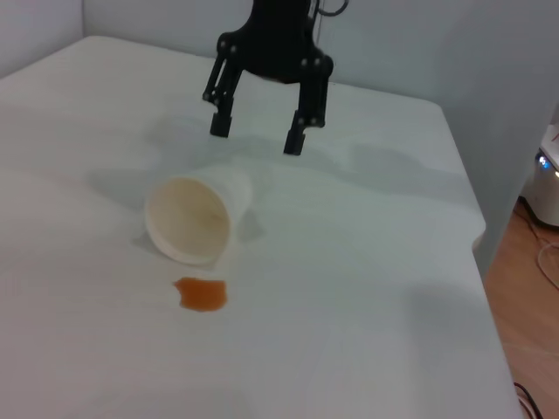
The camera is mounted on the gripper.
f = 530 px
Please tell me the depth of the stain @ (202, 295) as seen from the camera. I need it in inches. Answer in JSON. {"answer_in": 15.2}
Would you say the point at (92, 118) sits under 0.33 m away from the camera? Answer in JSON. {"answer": false}
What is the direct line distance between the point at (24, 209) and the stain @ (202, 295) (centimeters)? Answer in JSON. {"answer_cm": 17.6}
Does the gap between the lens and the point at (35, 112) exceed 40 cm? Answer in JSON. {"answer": true}
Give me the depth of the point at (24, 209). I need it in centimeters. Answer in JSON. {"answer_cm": 44.3}
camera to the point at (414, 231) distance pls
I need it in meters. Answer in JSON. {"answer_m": 0.513}
